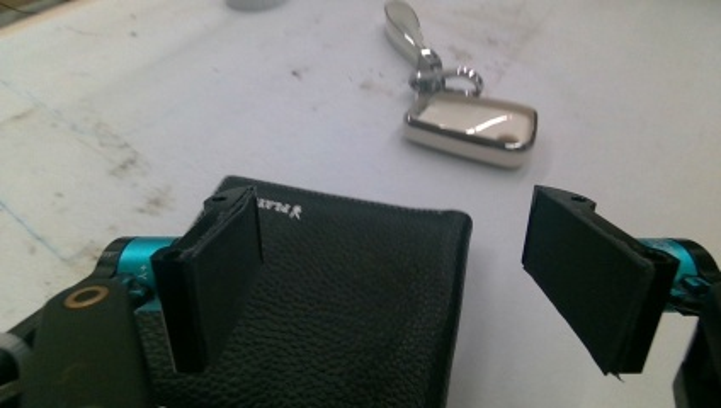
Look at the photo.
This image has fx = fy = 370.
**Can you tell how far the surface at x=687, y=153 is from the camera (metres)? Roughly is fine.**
0.19 m

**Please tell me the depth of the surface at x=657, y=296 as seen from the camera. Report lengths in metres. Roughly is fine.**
0.07 m

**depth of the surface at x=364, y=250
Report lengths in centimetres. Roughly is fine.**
14 cm

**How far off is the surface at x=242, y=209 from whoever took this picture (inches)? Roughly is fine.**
4 in

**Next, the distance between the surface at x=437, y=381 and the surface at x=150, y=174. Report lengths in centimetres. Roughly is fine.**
18 cm

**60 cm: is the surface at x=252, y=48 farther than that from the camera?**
no

